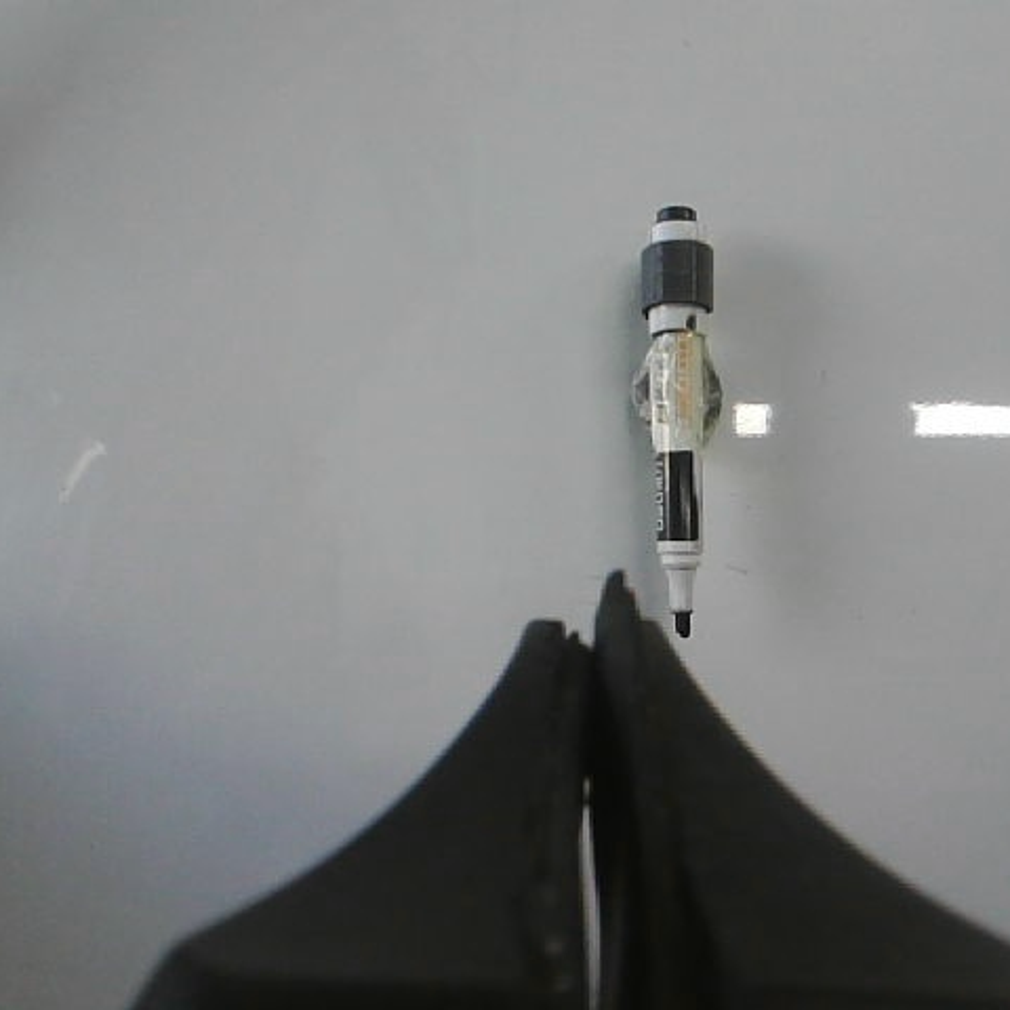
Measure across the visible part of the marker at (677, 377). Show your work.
Actual size ≈ 13.8 cm
Edges: (677, 207), (677, 630)
Apparent size = 630 − 207 = 423 px
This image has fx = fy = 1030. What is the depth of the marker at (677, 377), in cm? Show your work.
Distance = focal length × actual size / apparent size = 1030 × 13.8 / 423 = 33.6 cm
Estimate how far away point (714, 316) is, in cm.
36.0
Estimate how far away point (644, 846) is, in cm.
7.9
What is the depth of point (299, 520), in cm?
36.6
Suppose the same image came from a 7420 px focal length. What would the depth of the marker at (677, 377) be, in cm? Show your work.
Distance = focal length × actual size / apparent size = 7420 × 13.8 / 423 = 242.1 cm
